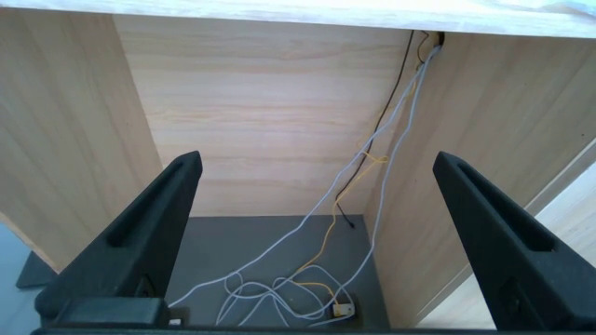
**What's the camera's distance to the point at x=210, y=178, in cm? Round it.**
Around 106 cm.

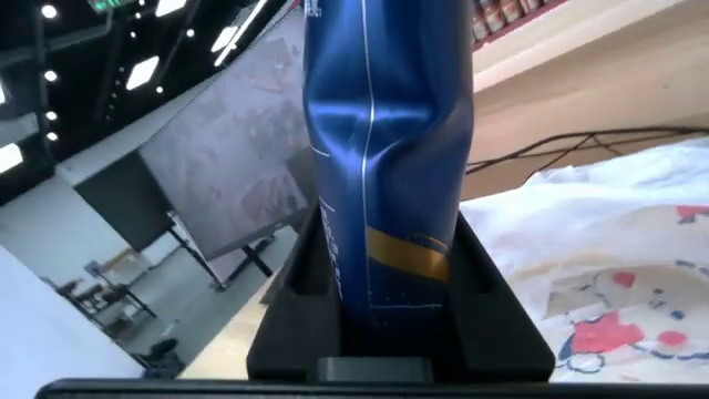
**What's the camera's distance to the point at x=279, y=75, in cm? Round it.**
Around 55 cm.

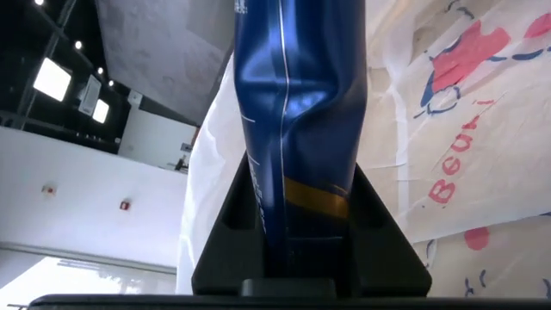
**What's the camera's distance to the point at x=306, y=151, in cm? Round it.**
Around 6 cm.

